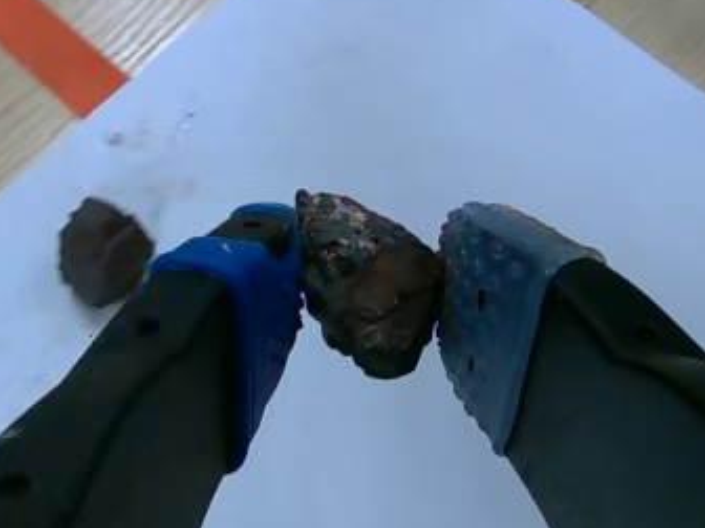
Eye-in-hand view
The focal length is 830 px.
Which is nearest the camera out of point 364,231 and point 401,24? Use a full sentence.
Comparing point 364,231 with point 401,24, the nearer to the camera is point 364,231.
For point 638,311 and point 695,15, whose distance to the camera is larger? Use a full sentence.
Comparing point 695,15 and point 638,311, the more distant object is point 695,15.
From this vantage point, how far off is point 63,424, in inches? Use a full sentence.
Measured from the camera, point 63,424 is 3.2 inches away.
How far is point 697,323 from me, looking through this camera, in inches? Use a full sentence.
Point 697,323 is at a depth of 9.3 inches.
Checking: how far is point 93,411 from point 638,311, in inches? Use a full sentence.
The distance of point 93,411 from point 638,311 is about 2.5 inches.
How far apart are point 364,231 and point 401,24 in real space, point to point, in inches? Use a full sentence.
Point 364,231 and point 401,24 are 6.0 inches apart.
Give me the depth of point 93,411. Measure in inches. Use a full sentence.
Point 93,411 sits 3.3 inches from the camera.
